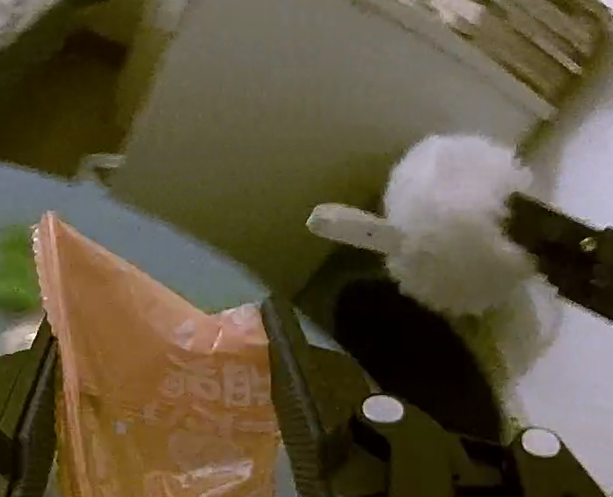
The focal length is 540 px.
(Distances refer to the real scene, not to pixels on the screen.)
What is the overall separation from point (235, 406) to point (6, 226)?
24.7 cm

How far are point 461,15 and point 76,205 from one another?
0.63 m

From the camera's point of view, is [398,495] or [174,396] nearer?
[398,495]

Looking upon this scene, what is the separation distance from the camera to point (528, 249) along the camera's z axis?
0.639 ft

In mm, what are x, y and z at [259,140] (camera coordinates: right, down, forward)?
(-65, -151, 747)

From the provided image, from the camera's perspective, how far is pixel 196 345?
0.11 meters

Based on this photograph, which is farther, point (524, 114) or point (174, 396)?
point (524, 114)

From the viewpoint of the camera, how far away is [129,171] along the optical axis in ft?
2.47

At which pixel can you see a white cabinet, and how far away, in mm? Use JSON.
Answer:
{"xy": [306, 66], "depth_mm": 689}

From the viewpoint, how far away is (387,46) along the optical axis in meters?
0.69

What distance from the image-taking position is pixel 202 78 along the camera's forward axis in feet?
2.22

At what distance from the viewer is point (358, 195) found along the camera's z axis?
834mm

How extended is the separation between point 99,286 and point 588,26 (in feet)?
2.73

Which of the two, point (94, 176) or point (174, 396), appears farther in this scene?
point (94, 176)

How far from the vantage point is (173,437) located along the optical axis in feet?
0.34

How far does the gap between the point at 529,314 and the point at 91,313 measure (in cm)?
78.4

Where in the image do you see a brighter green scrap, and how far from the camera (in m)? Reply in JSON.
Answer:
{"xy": [7, 272], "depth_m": 0.267}

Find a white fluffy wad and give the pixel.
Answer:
[456, 233]

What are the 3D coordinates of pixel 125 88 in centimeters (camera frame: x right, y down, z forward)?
(-52.6, -47.2, 148.1)

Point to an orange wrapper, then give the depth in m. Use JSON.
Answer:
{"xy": [156, 417], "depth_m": 0.103}

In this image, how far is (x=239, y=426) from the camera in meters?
0.11
